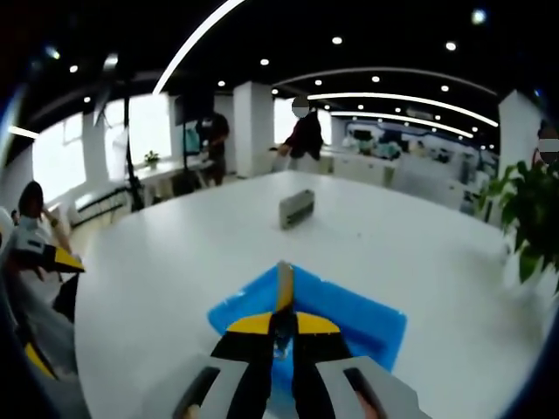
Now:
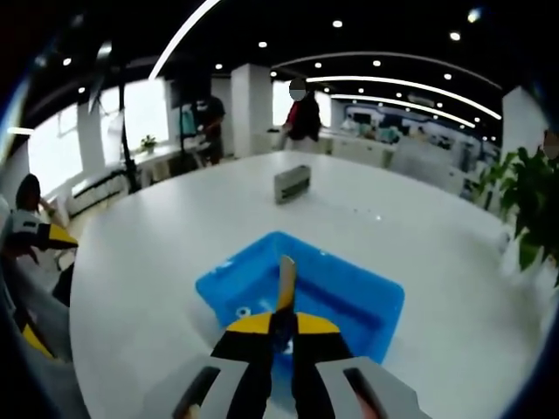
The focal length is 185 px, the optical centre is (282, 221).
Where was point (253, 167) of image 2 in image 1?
[257, 189]
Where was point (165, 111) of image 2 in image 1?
[168, 127]
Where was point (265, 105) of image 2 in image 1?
[266, 123]
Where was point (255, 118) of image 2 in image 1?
[257, 136]
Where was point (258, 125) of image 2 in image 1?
[260, 143]
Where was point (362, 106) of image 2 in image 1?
[362, 122]
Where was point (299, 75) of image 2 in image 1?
[300, 93]
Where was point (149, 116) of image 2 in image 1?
[153, 132]
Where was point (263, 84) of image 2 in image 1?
[264, 102]
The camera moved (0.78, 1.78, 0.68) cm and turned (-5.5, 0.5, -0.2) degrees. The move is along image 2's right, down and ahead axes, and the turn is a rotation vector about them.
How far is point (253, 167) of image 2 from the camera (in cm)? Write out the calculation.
Same point in image 1: (257, 189)
Lens distortion: small
With the camera's turn undone = (257, 189) rotated by (5.5, -0.5, 0.2) degrees = (255, 170)
Shift in y = 170 − 167 = 3 px, too small to triangulate
Depth by eye ≈ 75.1 cm
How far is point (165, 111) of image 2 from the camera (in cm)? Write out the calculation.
Same point in image 1: (168, 127)
Lens distortion: too large to triangulate
Depth by eye ≈ 308.7 cm
